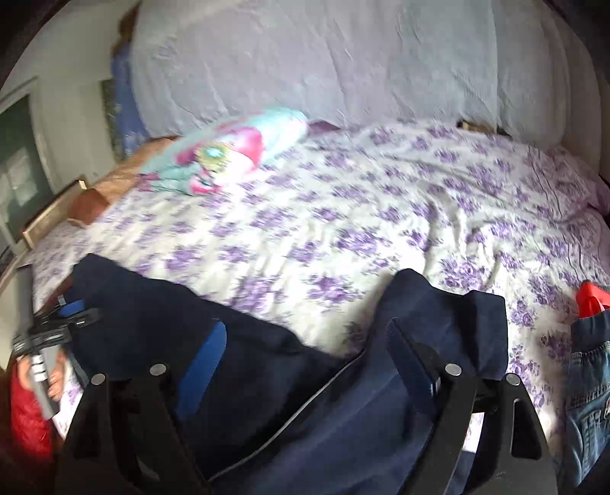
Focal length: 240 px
camera-to-spot at <337, 95> distance:
59.1cm.
proximity winner the spot at <372, 66> vs the spot at <266, 417>:
The spot at <266, 417>.
3D distance between the spot at <495, 217> and the spot at <449, 114>:
32.1cm.
camera proximity the spot at <449, 114> vs the spot at <229, 291>:
The spot at <229, 291>.
the spot at <266, 417> distance from the spot at <249, 206>:
37.1cm.
measured depth of the spot at <495, 217>:
32.7cm.
the spot at <249, 206> range from camera:
43.5cm.
